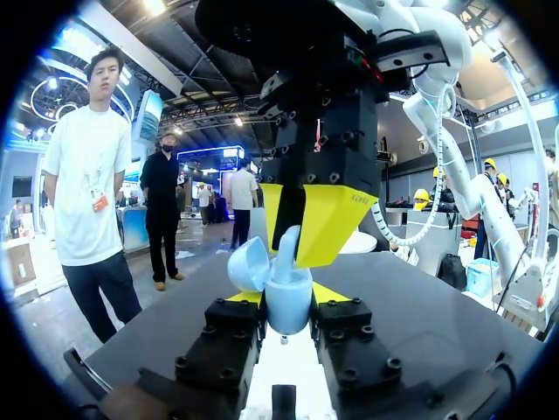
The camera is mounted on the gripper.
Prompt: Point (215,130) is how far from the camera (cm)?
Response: 581.7 centimeters

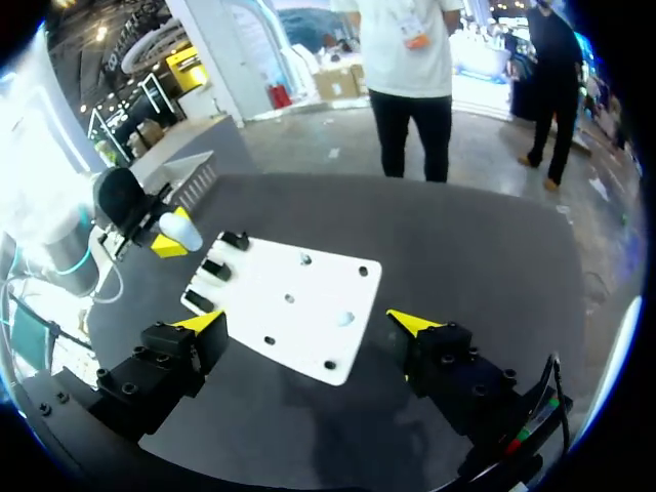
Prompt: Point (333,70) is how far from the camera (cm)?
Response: 224.0 centimeters

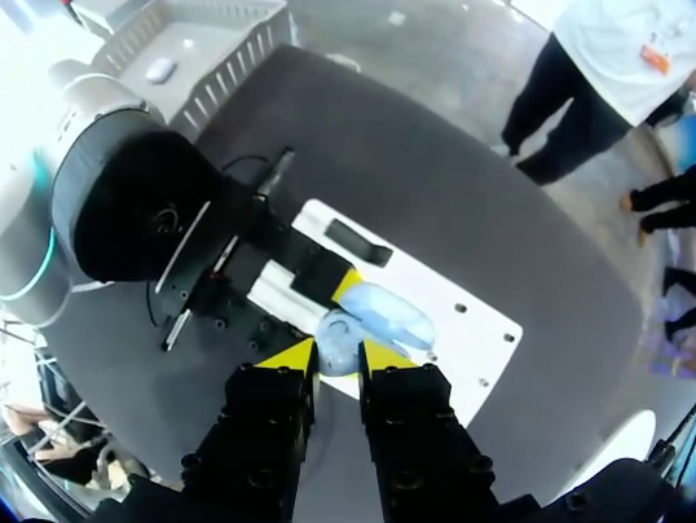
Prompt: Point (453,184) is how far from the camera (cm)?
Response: 28.7 centimeters

